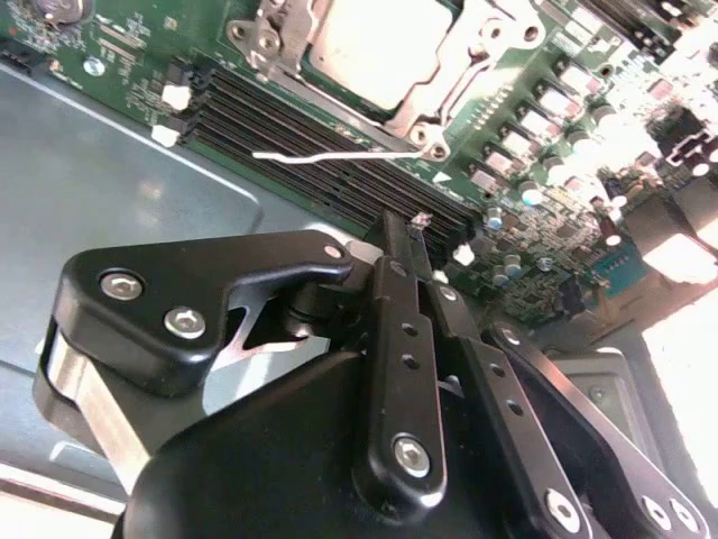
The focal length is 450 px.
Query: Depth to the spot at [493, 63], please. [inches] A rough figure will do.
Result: about 6 inches
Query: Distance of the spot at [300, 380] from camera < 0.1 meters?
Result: yep
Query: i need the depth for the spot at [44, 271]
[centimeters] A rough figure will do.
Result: about 17 centimeters
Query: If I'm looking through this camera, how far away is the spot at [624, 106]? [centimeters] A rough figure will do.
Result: about 17 centimeters
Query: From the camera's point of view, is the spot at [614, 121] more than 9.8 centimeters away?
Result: yep
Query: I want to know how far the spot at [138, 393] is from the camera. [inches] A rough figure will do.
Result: about 3 inches
